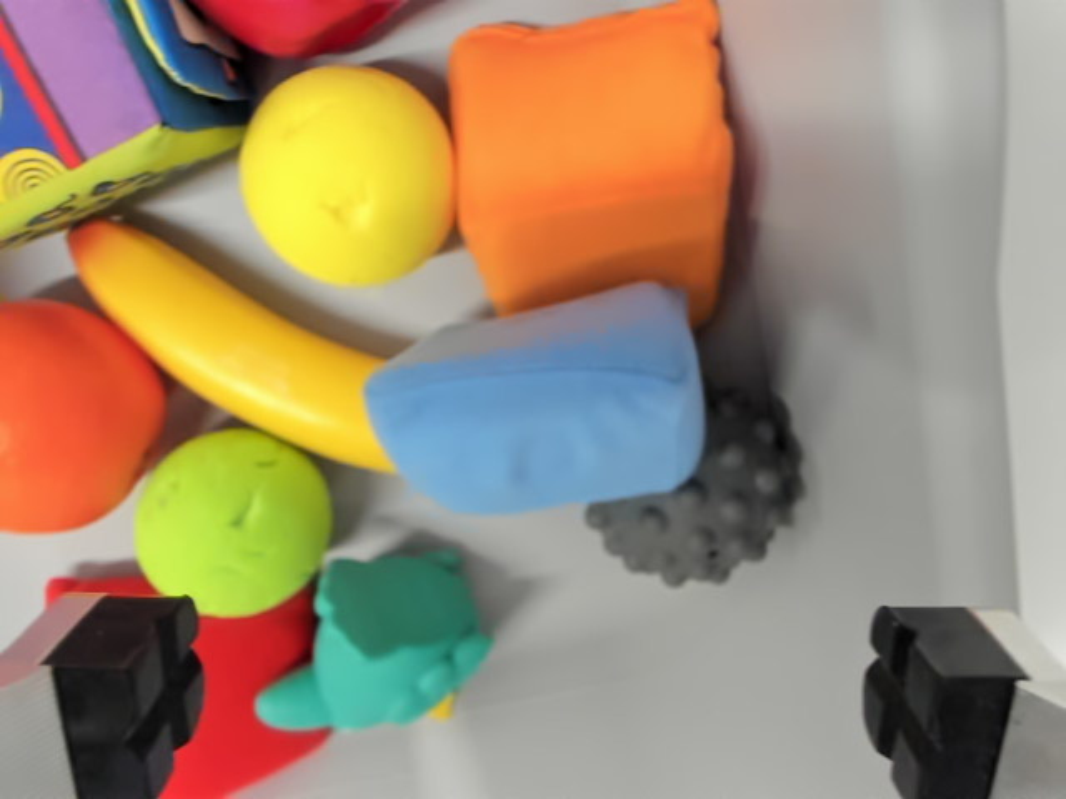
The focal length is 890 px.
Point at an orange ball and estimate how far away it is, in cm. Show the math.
Location: (84, 398)
Edges: (82, 310), (82, 525)
Size in the image = 525 - 310 = 215 px
Physical size ≈ 6.3 cm
Depth = focal length × physical size / size in the image = 890 × 6.3 / 215 = 26.1 cm
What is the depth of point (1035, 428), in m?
0.18
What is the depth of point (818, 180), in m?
0.20
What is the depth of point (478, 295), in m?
0.29
